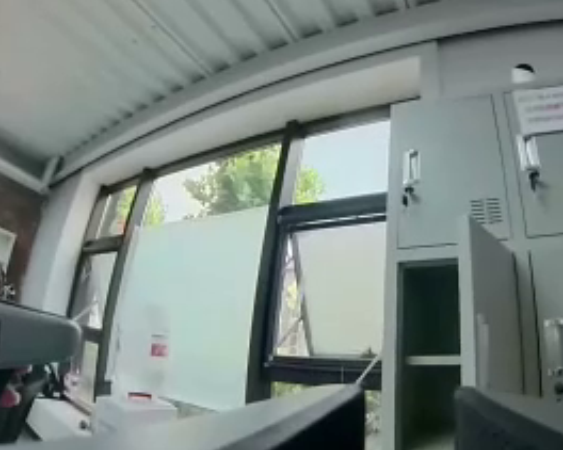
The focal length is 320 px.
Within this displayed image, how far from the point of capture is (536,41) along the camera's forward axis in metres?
1.101

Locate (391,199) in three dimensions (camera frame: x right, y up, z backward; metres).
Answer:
(0.264, 0.065, -0.759)

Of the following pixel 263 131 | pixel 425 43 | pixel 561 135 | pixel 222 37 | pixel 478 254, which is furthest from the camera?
pixel 263 131

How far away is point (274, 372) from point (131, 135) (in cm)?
244.0

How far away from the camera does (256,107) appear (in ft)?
7.195

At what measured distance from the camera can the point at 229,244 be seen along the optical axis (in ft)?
7.523

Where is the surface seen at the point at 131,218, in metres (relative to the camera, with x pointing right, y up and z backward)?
(-1.427, 0.061, -3.182)

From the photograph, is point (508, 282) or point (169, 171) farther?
point (169, 171)

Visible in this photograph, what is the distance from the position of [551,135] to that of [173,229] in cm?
269.0

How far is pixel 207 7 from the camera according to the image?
1844mm

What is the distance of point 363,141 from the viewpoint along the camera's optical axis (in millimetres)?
1946

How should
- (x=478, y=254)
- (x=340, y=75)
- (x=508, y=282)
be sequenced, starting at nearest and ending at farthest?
(x=478, y=254) → (x=508, y=282) → (x=340, y=75)

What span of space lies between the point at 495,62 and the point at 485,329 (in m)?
1.438

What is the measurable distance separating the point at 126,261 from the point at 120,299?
0.340 m

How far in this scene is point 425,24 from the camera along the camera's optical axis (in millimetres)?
1392

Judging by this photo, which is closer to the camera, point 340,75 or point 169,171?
point 340,75

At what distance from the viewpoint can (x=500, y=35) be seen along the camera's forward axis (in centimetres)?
123.6

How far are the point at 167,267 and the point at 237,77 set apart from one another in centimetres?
149.8

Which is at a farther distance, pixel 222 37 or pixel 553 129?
pixel 222 37

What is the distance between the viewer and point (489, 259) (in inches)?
16.84

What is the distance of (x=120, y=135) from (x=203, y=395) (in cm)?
234.8

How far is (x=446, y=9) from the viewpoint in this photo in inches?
53.18

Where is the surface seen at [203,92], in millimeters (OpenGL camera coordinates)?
(-593, 932, -2356)
